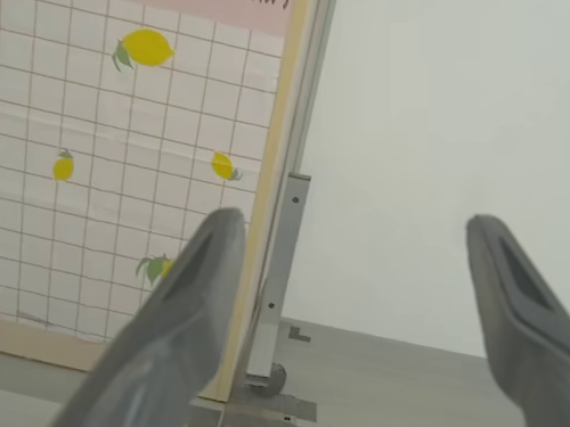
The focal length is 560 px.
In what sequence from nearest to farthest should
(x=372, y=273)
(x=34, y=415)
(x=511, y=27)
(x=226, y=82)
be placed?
1. (x=34, y=415)
2. (x=226, y=82)
3. (x=511, y=27)
4. (x=372, y=273)

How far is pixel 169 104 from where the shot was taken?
2.716 feet

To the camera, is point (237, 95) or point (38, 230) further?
point (38, 230)

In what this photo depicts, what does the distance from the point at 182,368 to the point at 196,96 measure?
77.0 cm

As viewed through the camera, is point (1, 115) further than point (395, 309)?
No

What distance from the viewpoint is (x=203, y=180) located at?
2.826 feet

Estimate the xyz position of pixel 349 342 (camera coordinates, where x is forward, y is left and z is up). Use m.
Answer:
(1.155, -0.132, -0.260)

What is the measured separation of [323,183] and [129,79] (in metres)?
0.384

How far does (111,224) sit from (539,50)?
75.6 cm

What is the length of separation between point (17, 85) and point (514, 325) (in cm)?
89.5

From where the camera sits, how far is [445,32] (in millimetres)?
914

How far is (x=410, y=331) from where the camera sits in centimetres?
111.3

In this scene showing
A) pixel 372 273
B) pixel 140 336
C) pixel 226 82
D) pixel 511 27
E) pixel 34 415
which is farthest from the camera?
pixel 372 273

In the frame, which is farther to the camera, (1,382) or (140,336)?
(1,382)

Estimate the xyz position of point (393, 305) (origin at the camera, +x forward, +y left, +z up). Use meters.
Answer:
(1.097, -0.213, -0.179)

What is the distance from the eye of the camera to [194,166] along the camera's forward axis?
0.856 meters

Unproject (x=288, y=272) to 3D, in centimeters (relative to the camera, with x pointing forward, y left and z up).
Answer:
(105.5, -1.0, -10.9)

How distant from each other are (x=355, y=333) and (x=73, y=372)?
0.509 meters

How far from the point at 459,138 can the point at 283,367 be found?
51.3 centimetres

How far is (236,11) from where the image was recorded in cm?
77.3

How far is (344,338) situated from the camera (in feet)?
3.779

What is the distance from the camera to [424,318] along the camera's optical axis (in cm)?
109.9

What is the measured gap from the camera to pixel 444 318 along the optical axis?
3.591ft
